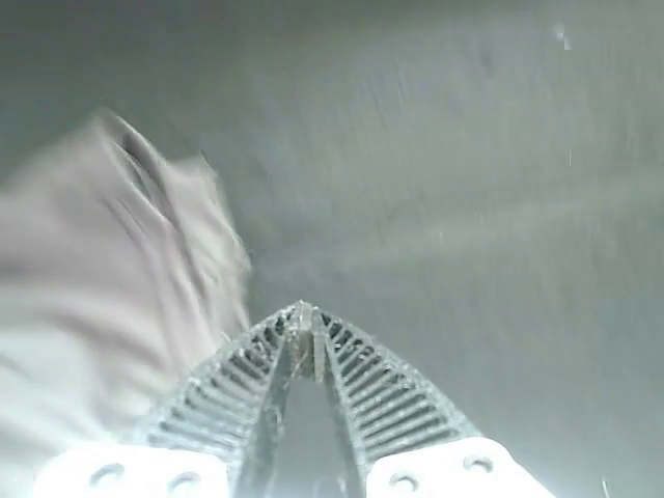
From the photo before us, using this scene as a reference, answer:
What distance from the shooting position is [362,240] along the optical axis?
0.254 m

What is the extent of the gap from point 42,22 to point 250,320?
0.201m

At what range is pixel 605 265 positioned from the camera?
26.2 cm

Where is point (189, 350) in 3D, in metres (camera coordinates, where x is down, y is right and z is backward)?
(0.053, -0.068, -0.235)

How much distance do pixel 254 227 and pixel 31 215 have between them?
0.112 m

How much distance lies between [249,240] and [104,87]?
115 mm

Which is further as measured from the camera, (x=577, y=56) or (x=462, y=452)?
(x=577, y=56)

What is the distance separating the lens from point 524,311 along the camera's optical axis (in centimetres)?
25.4

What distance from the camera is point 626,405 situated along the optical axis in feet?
0.817

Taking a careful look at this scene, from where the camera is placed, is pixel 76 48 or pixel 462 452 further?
pixel 76 48

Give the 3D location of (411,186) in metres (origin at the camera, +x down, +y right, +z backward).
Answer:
(-0.032, 0.047, -0.262)

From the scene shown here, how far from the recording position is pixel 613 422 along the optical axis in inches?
9.72

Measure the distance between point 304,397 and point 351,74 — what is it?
0.180 m

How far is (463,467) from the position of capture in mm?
75

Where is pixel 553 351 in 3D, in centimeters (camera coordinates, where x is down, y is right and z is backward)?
(5.7, 12.0, -25.1)

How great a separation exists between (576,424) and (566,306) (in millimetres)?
61

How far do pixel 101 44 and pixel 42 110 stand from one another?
4.9 cm

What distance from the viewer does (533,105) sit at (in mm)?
276

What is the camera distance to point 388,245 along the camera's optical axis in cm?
25.5

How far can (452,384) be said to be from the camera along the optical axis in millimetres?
244

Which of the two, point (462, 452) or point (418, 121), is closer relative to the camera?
point (462, 452)
